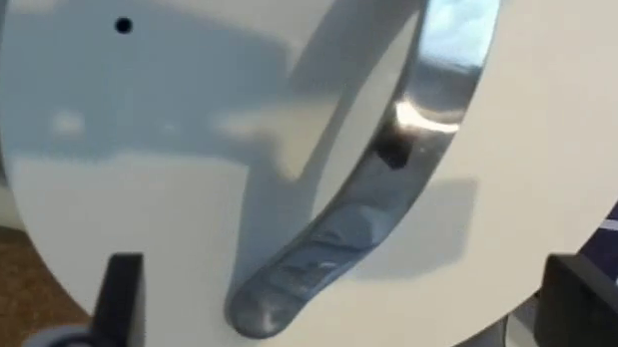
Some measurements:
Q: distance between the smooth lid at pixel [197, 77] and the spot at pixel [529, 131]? Looks like 109 mm.
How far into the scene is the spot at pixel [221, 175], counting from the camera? Roughly 209 mm.
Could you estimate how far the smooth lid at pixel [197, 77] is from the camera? That's 193 mm.
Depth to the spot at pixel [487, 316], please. The camera is 270 mm from the spot at pixel [487, 316].
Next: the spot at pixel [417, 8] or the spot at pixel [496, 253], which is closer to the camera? The nearer one is the spot at pixel [417, 8].
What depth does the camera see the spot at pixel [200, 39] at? Approximately 188 mm.
